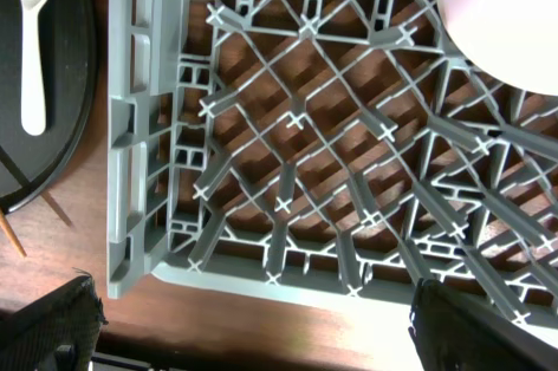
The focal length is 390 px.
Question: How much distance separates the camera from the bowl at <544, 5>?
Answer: approximately 17.7 centimetres

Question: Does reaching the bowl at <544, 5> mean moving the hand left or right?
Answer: right

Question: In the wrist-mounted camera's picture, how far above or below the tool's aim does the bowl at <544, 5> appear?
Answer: 6.2 centimetres up

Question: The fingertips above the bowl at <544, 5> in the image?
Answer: no

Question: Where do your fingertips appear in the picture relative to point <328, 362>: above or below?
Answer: above

